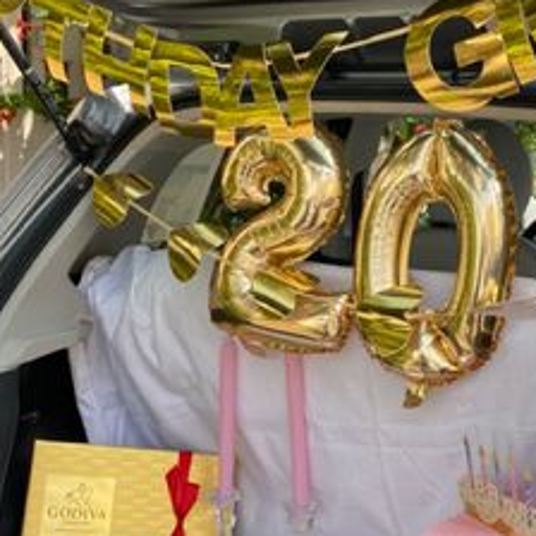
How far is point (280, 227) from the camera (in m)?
1.940
